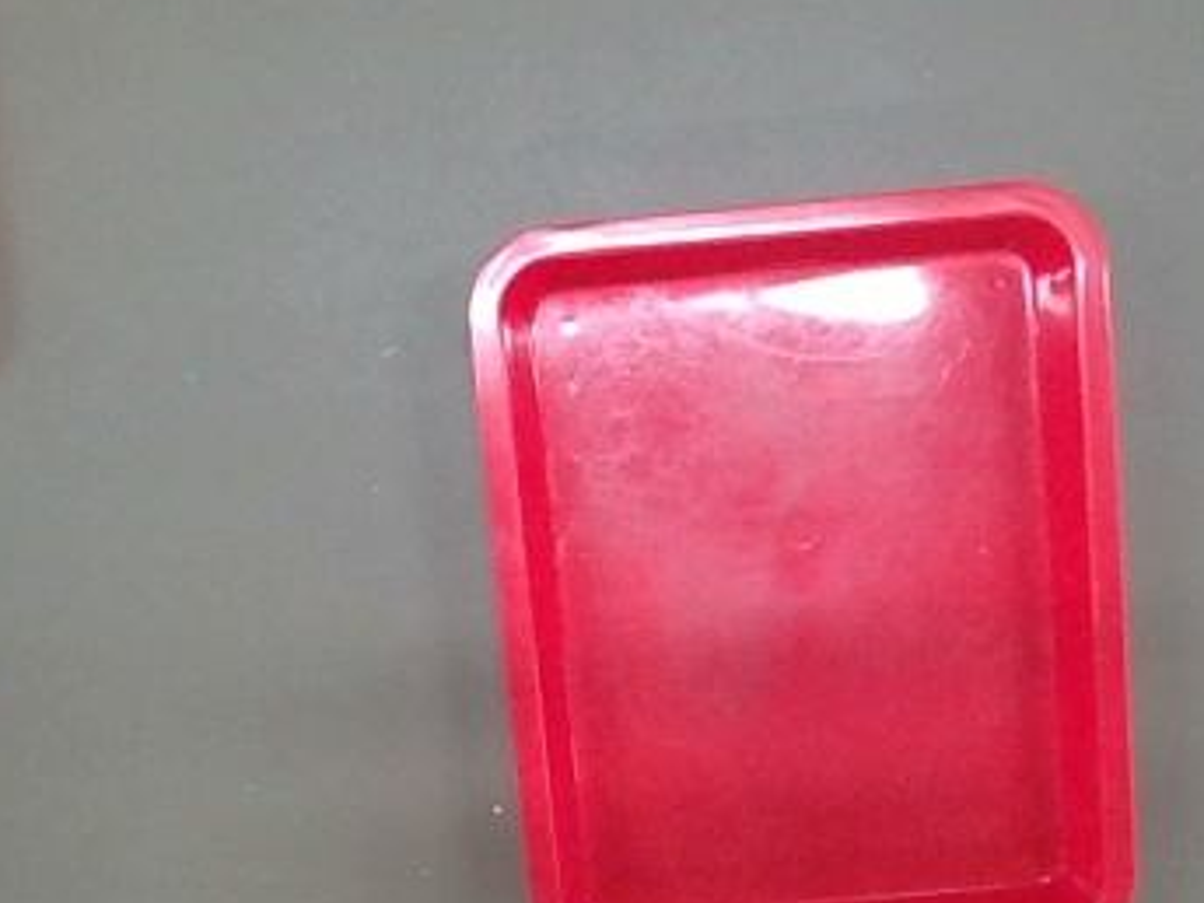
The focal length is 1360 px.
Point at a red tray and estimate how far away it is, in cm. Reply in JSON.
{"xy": [796, 442], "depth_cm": 59.1}
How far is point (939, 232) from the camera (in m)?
0.562
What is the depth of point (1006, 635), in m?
0.600
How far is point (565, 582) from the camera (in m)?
0.602
